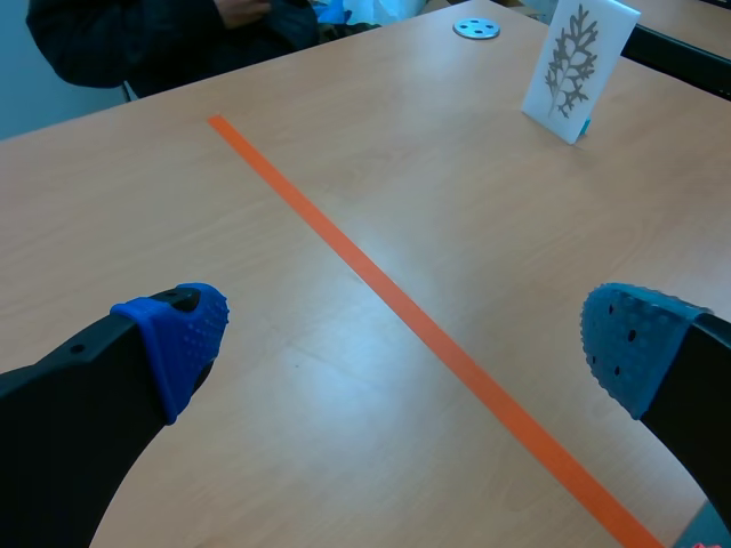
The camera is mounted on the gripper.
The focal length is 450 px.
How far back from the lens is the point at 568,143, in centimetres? Approx. 52.0 centimetres
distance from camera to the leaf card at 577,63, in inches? Approx. 19.2 inches
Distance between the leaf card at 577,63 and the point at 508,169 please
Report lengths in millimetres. Approx. 141 millimetres
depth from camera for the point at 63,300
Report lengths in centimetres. Approx. 36.5 centimetres
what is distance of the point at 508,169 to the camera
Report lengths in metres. Approx. 0.486 metres
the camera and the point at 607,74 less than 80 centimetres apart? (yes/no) Yes
